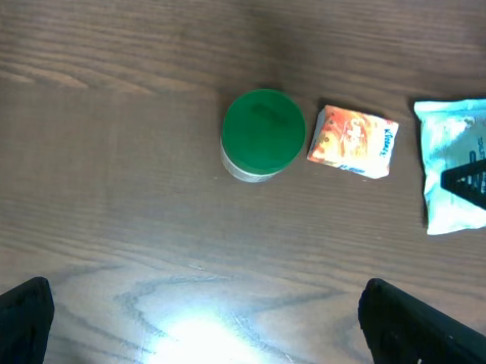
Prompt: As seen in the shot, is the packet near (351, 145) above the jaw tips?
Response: yes

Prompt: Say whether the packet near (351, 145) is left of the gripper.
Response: no

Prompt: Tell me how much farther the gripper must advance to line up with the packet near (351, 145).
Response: 8.7 in

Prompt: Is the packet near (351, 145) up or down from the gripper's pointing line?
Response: down

